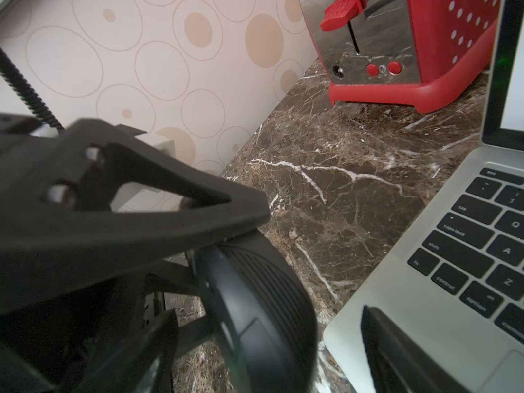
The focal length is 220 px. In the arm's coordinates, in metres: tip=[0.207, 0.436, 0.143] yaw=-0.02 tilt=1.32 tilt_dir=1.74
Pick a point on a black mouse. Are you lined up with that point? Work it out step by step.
Black mouse: pixel (263, 282)
Spot straight below the gripper: (271, 320)
Error right in the picture: about 0.017 m (measured parallel to the ground, though from here the point appears left of the landing spot)
Error up in the picture: about 0.000 m
Picture right, in the arm's axes = (cos(yaw), sin(yaw)) = (cos(-0.02), sin(-0.02)) = (1.000, -0.020)
Picture up, in the arm's axes = (-sin(yaw), cos(yaw)) = (0.020, 1.000)
Move = error right * picture right + error up * picture up = 0.017 * (1.000, -0.020) + 0.000 * (0.020, 1.000) = (0.017, 0.000) m
New position = tip + move = (0.207, 0.436) + (0.017, 0.000) = (0.224, 0.436) m
Distance to move = sqrt(0.017^2 + 0.000^2) = 0.017 m
Lined up (within 0.02 m)? 0.017 < 0.02, so yes
